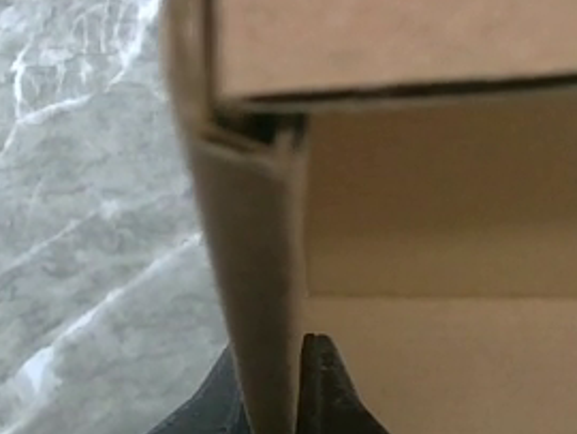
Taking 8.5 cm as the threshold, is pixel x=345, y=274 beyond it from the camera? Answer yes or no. Yes.
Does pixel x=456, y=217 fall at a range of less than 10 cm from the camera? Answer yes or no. No.
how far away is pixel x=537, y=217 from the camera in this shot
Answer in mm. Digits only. 177
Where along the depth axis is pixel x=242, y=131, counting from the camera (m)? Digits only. 0.053
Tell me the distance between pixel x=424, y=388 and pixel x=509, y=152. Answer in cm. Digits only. 8.1
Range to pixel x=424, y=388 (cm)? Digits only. 21.1
